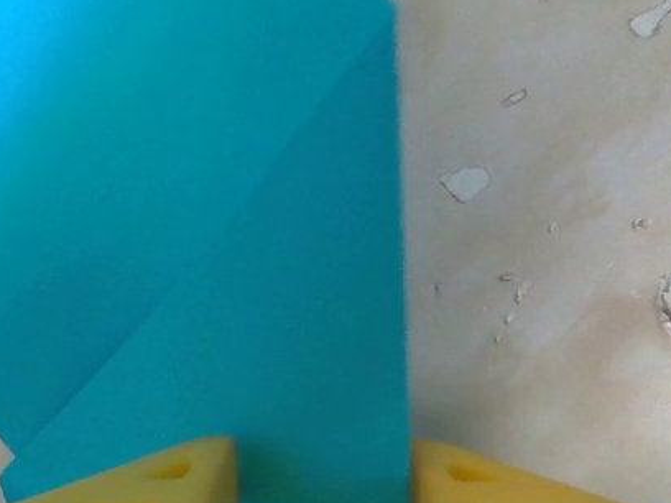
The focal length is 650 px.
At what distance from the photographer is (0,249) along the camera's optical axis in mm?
133

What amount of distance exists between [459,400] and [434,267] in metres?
0.023

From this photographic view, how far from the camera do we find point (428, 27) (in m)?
0.114

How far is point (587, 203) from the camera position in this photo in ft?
0.349

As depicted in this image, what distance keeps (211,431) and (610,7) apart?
9.3 centimetres

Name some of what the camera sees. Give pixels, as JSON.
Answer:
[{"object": "sheet", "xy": [129, 132]}]

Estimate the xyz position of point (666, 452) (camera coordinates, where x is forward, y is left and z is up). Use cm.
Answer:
(10.3, -5.2, -3.2)

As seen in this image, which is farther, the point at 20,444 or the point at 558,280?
the point at 20,444

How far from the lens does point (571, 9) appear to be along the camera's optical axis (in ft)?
0.350

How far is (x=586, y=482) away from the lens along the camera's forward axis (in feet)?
0.351

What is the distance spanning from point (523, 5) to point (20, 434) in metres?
0.131

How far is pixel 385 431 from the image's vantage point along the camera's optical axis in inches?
3.41

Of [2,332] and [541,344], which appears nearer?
[541,344]

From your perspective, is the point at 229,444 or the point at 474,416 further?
the point at 474,416

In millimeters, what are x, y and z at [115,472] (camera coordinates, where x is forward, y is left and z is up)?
(80, 27, -27)

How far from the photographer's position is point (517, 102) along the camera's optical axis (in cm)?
11.0

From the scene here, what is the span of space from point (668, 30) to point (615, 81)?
1.1cm

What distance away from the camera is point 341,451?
0.294 ft
